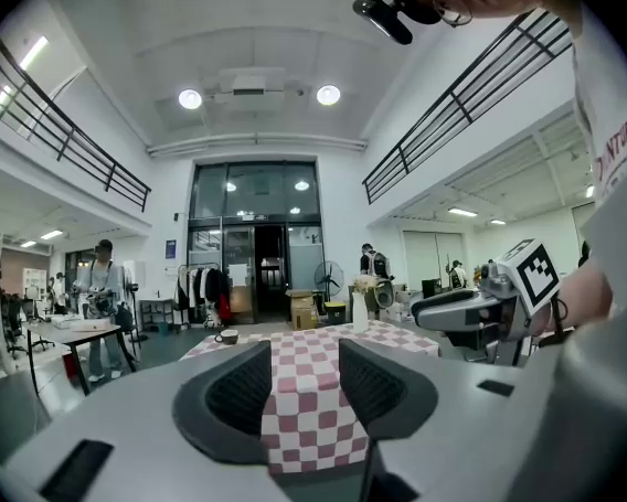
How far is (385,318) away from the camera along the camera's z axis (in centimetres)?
363.6

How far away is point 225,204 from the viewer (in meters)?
4.080

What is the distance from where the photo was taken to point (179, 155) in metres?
3.623

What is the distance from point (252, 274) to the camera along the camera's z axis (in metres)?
3.850

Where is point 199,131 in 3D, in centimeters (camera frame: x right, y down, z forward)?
(-321.1, -348.5, 362.1)

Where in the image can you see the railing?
(465, 98)

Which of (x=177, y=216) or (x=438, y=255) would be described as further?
(x=438, y=255)

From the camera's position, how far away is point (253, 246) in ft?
12.986

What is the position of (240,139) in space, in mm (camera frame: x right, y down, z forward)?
(-1911, -3002, 3766)

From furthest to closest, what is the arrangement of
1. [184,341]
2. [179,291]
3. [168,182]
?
[168,182]
[179,291]
[184,341]

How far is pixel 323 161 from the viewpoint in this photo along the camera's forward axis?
179.42 inches

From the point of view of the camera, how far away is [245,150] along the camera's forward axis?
4053mm

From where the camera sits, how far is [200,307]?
3.636 m

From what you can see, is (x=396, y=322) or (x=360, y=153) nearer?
(x=396, y=322)

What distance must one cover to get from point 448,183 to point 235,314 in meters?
5.363

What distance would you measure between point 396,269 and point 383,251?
0.661 m

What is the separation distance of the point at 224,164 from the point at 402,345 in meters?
5.526

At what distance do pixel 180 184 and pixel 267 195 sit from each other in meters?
2.409
